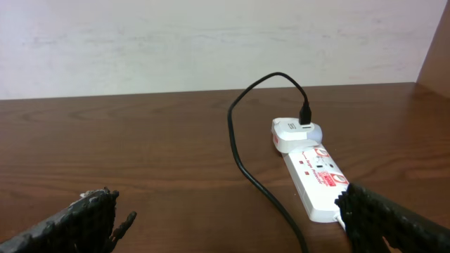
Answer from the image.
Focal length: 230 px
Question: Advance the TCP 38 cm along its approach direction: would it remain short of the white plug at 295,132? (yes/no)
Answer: no

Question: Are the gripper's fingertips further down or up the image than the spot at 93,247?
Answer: up

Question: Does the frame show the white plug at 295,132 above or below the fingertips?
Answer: above

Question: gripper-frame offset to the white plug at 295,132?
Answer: right by 107 mm, down by 80 mm, forward by 235 mm

